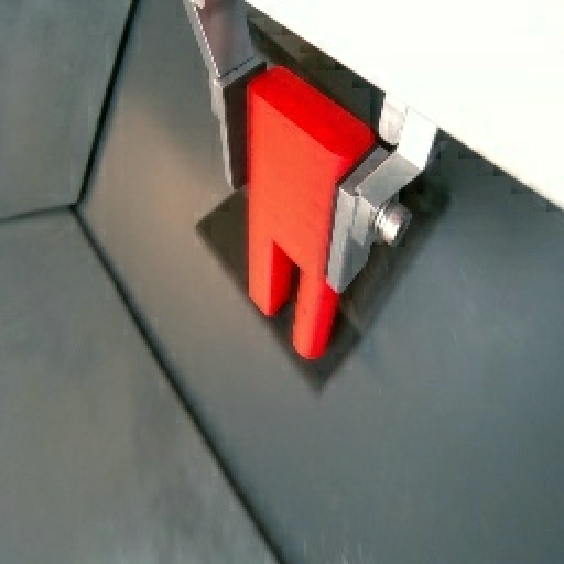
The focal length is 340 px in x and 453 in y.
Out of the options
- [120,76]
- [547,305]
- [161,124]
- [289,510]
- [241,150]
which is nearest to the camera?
[241,150]

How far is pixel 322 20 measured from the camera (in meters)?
0.082

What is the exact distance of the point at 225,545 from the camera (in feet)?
0.863

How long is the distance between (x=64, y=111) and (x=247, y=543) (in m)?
0.337

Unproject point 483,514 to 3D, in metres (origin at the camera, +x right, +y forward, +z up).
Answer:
(0.118, 0.193, -0.099)

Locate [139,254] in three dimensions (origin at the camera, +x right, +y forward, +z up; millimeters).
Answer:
(-131, 331, 20)

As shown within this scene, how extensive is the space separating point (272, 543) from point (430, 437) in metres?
0.147

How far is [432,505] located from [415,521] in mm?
15

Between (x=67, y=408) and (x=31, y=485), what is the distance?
0.050m

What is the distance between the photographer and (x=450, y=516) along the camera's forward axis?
0.202 m

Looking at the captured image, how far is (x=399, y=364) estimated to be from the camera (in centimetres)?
21.1

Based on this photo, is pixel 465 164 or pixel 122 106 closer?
pixel 465 164

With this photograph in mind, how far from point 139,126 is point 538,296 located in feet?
1.039

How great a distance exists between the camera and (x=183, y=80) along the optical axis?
0.930 feet

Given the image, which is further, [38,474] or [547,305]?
[38,474]

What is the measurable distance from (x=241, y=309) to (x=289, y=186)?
0.475 feet

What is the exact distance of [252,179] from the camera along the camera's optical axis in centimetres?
15.2

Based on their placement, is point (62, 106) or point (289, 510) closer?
point (289, 510)

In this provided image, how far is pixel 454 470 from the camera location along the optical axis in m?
0.199

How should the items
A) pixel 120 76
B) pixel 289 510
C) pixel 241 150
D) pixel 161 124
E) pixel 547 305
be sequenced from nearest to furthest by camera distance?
pixel 241 150, pixel 547 305, pixel 289 510, pixel 161 124, pixel 120 76

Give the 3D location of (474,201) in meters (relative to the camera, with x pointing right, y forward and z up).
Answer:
(0.107, 0.183, 0.032)

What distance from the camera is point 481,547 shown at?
0.195m

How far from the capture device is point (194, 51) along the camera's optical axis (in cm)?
27.5
